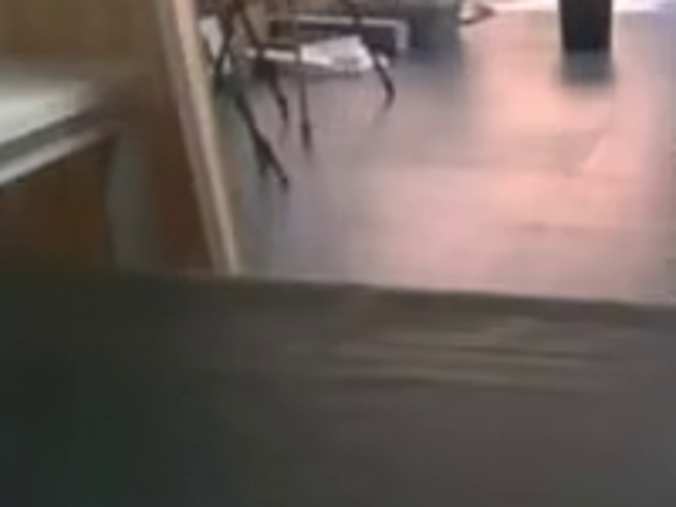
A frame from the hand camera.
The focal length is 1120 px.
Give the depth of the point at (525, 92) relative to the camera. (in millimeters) 4414
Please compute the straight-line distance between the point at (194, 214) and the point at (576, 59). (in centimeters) 390.8
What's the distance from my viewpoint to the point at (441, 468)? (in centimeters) 47.0
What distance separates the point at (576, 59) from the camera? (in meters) 4.916
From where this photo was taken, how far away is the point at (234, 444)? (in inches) 20.2
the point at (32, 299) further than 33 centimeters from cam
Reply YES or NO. YES
